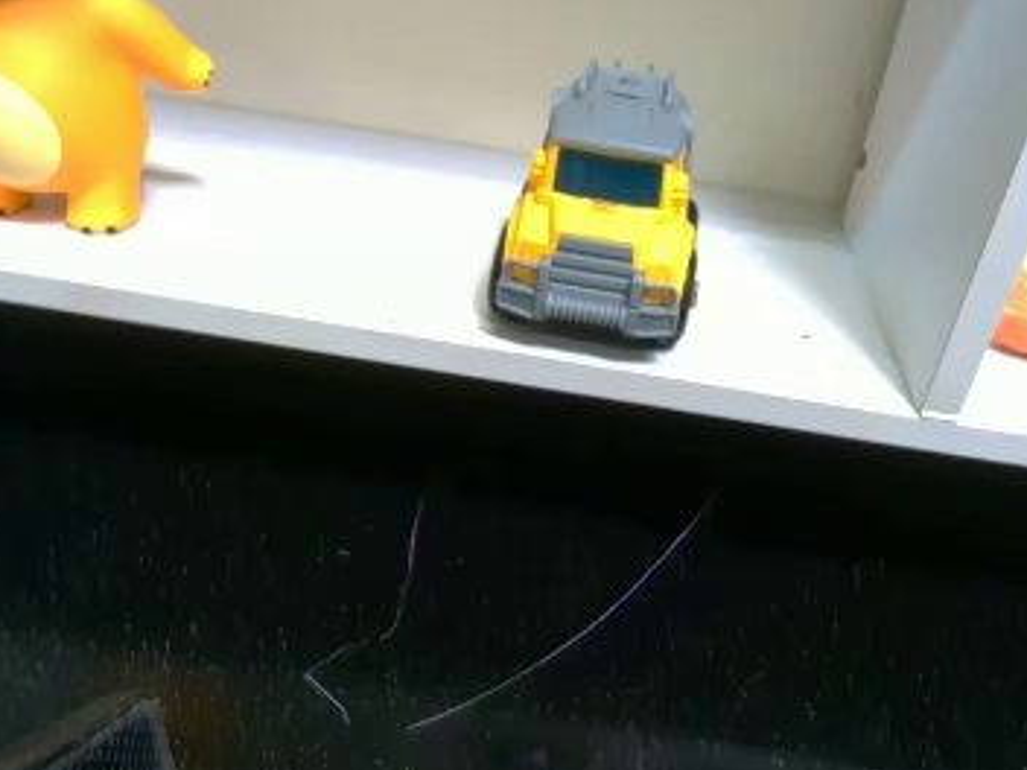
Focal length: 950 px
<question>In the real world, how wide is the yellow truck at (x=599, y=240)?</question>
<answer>Around 5.1 cm.</answer>
